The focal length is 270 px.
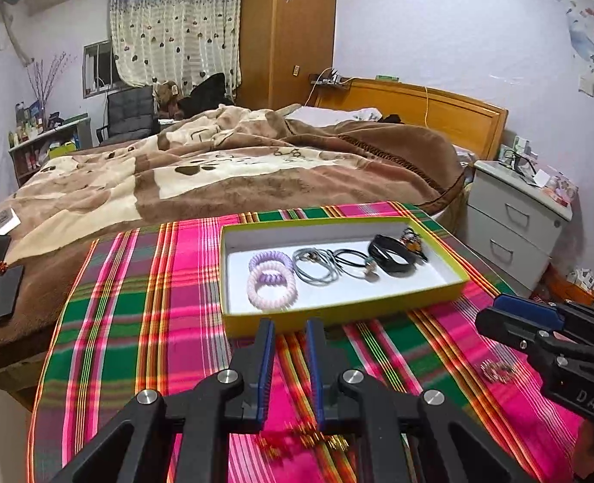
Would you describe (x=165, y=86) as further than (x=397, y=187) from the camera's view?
Yes

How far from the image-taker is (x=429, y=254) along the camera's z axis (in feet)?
1.130

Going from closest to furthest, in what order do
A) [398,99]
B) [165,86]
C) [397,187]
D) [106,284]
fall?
[106,284]
[397,187]
[398,99]
[165,86]

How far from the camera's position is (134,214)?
0.527 meters

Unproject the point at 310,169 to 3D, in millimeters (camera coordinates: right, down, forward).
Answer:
(42, -231, 829)

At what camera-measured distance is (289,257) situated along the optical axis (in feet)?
1.093

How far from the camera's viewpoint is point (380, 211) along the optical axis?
1.538 feet

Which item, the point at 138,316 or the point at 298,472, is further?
the point at 138,316

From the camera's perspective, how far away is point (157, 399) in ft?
0.194

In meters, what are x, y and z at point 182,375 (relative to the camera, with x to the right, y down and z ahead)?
(-0.095, 0.110, 0.184)

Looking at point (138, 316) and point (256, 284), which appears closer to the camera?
point (138, 316)

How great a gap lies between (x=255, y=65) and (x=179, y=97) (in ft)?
2.410

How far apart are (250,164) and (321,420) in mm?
815

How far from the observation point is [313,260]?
12.83 inches

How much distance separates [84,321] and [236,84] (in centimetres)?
258.9

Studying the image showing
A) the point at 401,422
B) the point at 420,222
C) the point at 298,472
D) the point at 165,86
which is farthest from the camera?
the point at 165,86

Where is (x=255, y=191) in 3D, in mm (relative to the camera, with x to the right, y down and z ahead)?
(-104, -128, 656)

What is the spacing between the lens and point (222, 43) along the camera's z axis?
1.959 meters

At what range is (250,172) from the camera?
74.0cm

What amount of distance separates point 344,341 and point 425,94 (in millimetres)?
1487

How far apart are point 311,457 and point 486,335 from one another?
142mm

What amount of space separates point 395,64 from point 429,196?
1.188 metres

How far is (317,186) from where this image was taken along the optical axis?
70.5cm
